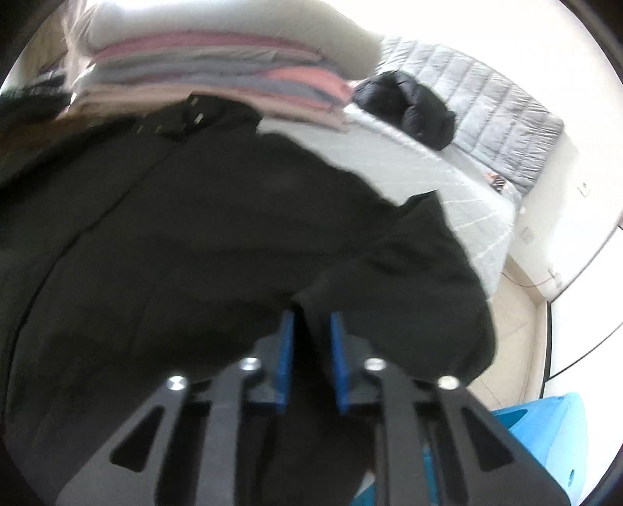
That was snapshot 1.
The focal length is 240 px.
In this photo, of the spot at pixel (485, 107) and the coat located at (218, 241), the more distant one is the spot at pixel (485, 107).
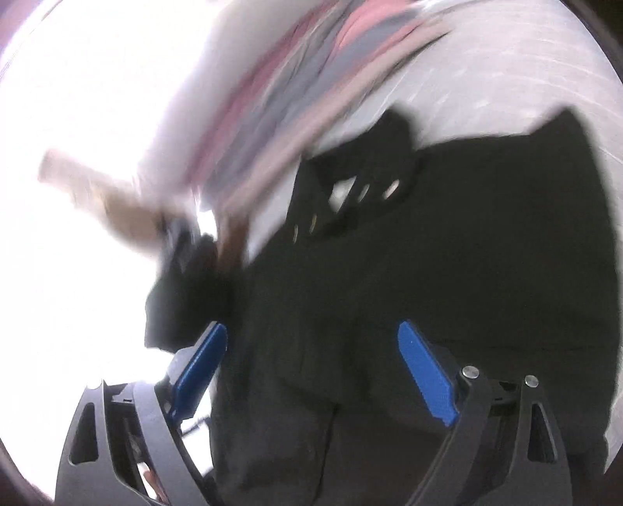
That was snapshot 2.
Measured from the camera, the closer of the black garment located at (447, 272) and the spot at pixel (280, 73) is the black garment located at (447, 272).
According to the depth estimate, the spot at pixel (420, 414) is seven inches from the camera.
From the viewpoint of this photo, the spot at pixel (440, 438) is six inches away.
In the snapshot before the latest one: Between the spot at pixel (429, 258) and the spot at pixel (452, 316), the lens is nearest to the spot at pixel (452, 316).
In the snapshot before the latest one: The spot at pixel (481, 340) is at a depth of seven inches.
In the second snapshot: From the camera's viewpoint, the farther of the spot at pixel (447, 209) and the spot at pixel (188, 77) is the spot at pixel (188, 77).
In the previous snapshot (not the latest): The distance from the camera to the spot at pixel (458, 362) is seven inches.
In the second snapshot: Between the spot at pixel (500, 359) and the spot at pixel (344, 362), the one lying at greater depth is the spot at pixel (344, 362).
